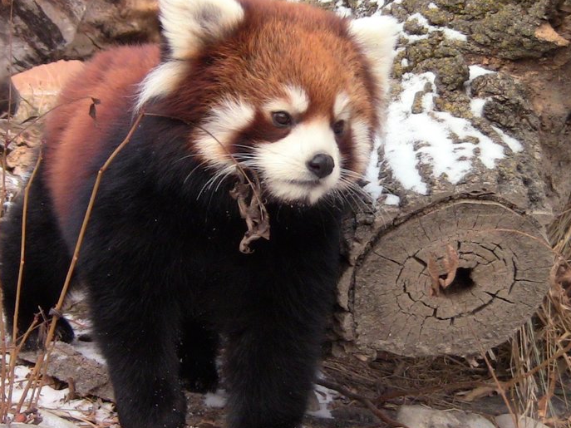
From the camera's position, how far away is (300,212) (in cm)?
243

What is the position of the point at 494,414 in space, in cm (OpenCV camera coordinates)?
(91, 87, 336)

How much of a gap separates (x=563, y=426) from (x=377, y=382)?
80 centimetres

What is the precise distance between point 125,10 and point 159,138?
2825 millimetres

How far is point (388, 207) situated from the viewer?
258 centimetres

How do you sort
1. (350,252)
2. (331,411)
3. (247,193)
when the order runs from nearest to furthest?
(247,193), (350,252), (331,411)

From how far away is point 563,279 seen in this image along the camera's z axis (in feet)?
10.3

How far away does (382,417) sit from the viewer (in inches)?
119

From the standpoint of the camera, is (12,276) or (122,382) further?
(12,276)

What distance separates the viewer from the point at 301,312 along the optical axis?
258 cm

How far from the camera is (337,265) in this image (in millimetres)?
2631

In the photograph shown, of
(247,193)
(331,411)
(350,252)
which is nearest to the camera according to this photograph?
(247,193)

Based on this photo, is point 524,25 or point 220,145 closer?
point 220,145

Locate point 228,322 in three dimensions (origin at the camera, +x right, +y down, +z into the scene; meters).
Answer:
(-0.20, 0.39, 2.67)

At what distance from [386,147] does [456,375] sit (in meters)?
1.20

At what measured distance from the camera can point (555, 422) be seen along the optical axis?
315 centimetres

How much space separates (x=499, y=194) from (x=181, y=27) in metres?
1.18

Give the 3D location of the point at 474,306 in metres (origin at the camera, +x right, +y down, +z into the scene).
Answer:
(0.66, 0.32, 2.70)

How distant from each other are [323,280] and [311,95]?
25.9 inches

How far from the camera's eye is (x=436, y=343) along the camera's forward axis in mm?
2776

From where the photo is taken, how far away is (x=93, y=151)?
2.61 metres

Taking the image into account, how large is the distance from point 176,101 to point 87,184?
0.47 m
